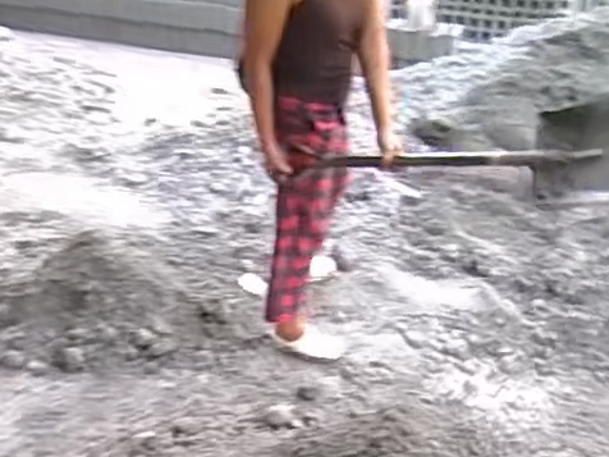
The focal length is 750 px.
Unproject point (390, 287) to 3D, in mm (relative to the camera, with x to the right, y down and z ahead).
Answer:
(296, 202, 2540)

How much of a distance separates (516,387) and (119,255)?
1303 millimetres

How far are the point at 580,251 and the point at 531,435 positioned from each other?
2.846 feet

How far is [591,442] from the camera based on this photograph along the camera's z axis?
6.429 ft

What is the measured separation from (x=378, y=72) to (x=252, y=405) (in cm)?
94.8

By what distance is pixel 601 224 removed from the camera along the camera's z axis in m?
2.778

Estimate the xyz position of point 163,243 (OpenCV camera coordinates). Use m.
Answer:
(-0.481, 0.056, 2.630)

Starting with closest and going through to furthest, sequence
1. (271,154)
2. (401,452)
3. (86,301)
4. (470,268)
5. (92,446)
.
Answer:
(401,452) → (92,446) → (271,154) → (86,301) → (470,268)

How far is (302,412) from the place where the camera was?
1.986 meters

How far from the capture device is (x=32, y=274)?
8.062ft

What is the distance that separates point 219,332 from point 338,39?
36.94 inches

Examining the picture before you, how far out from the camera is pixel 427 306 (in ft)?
8.243

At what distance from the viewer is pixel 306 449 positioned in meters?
1.330

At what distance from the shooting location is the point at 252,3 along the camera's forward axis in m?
1.870

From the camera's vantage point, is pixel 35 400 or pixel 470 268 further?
pixel 470 268

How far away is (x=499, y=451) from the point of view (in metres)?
1.204

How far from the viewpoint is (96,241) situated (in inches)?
94.90

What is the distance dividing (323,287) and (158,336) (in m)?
0.576

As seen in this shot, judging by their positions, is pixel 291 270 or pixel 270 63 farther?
pixel 291 270

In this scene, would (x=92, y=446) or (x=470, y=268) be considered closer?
(x=92, y=446)

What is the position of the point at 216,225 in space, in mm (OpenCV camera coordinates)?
(-327, -6, 2876)

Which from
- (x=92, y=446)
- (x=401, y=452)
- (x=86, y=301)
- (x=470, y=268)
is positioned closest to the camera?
(x=401, y=452)

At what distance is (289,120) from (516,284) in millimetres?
1049
